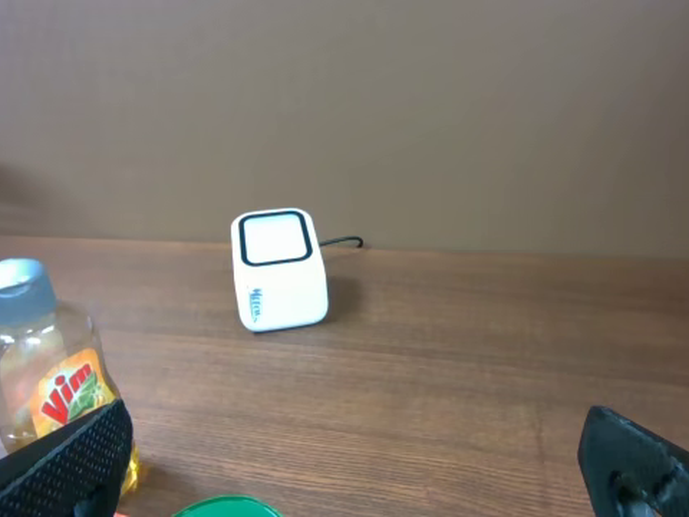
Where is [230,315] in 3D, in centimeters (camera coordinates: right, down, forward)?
(-12.5, 6.2, 51.5)

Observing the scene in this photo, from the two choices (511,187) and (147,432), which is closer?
(147,432)

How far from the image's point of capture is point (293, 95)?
584 mm

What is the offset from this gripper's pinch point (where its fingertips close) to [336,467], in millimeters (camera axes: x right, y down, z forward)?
(-7, 110, 228)

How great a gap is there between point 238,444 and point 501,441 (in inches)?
7.59

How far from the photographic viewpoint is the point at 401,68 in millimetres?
546

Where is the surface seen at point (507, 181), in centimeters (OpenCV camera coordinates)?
(20.6, -9.7, 58.1)

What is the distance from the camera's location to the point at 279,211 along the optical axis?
537mm

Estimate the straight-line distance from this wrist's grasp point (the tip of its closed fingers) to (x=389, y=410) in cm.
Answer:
29.2

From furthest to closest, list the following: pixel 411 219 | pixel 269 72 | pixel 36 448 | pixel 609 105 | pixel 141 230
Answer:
pixel 141 230 > pixel 411 219 > pixel 269 72 > pixel 609 105 > pixel 36 448

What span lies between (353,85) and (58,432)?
21.47 inches

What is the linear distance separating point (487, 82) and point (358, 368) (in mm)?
358

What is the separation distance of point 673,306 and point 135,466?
533 mm

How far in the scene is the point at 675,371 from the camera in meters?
0.394

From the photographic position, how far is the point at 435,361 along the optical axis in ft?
1.392

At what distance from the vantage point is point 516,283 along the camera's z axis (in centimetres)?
54.9

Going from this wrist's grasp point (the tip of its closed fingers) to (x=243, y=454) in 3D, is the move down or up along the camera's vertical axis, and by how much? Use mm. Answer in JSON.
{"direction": "down", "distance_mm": 107}

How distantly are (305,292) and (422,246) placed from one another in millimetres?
232

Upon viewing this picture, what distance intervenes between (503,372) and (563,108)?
323mm

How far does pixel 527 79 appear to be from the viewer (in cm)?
52.4

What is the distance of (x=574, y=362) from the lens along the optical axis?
1.353 feet

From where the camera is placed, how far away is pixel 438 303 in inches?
20.34

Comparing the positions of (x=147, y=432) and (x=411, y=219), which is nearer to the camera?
(x=147, y=432)

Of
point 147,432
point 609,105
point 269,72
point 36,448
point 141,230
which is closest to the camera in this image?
point 36,448

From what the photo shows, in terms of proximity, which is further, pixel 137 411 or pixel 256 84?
pixel 256 84

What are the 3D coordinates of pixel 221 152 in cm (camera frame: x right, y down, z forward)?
(-16.6, -14.4, 63.8)

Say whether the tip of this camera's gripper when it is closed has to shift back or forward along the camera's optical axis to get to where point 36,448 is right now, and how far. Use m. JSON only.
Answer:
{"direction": "back", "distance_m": 0.022}
